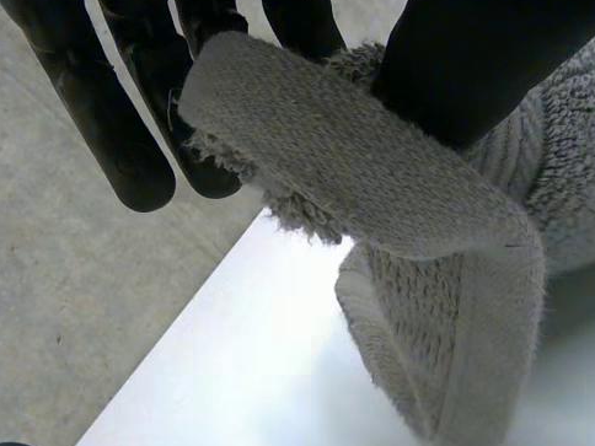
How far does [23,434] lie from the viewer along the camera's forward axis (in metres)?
0.554

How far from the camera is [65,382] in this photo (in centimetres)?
57.7

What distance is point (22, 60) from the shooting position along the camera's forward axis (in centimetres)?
55.3

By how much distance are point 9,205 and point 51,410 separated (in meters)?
0.250

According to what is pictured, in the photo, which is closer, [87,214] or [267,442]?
[267,442]

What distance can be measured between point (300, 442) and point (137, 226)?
395mm

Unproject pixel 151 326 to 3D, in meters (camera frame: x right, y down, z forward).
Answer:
(-0.191, 0.135, 0.630)

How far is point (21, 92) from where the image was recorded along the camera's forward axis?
0.552m

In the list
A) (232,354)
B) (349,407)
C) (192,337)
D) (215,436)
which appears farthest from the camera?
(192,337)

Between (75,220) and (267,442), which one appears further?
(75,220)

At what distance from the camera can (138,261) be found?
2.041 feet

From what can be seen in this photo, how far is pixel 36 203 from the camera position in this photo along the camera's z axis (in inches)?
22.06

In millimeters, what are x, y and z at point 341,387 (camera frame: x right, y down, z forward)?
(28, 109, 326)

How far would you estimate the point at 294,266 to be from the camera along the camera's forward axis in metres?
0.498

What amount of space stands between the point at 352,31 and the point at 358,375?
640mm

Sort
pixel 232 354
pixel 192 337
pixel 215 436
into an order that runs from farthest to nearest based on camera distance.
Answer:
pixel 192 337
pixel 232 354
pixel 215 436

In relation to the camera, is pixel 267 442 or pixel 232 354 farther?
pixel 232 354

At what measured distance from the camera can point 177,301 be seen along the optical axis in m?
0.647

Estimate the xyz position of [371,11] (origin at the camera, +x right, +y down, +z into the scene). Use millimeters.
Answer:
(128, -366, 824)

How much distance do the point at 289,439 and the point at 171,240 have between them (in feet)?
1.239

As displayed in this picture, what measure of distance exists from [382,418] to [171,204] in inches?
17.44

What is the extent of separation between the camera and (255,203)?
70.6 cm

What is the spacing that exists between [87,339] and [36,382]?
73 mm
